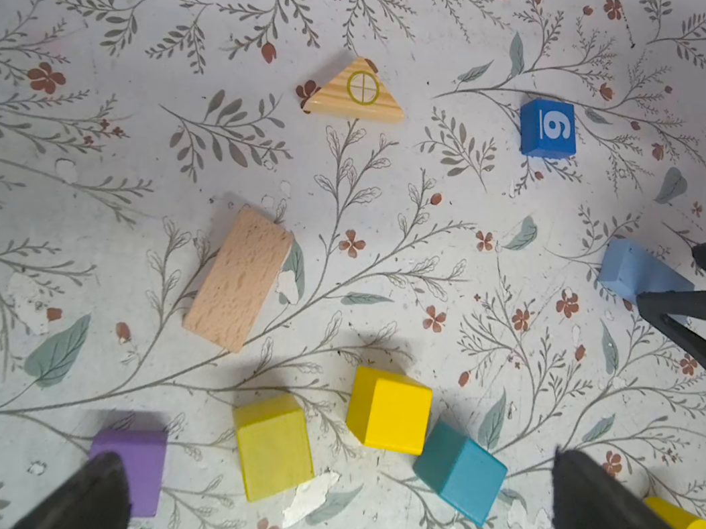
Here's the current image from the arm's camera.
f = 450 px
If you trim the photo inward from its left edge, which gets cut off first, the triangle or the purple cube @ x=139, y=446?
the purple cube
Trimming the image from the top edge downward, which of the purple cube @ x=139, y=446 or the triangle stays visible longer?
the purple cube
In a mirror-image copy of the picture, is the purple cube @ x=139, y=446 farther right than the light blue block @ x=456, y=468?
yes
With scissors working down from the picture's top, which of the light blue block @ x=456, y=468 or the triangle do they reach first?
the triangle
